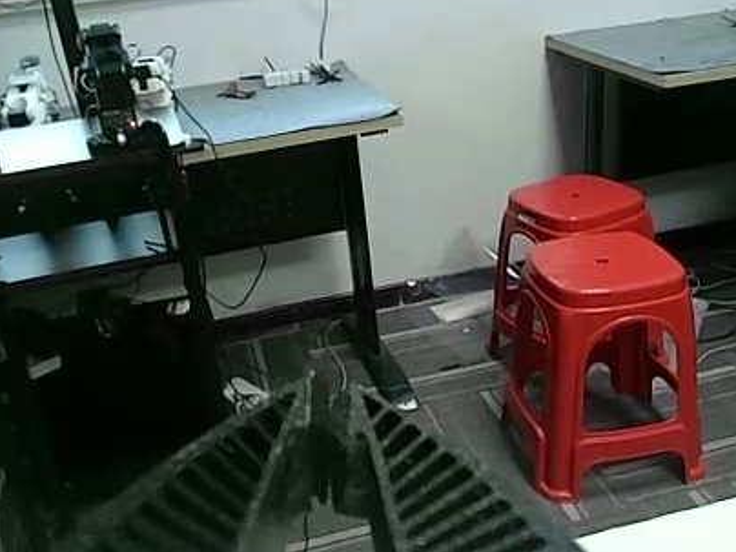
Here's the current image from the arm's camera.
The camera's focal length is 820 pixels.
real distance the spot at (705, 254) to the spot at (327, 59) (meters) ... 1.31
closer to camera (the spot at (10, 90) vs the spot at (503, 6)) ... spot at (10, 90)
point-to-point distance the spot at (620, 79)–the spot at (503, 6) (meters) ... 0.37
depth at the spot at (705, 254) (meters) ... 2.52
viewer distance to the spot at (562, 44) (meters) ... 2.18
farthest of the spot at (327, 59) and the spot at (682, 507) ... spot at (327, 59)
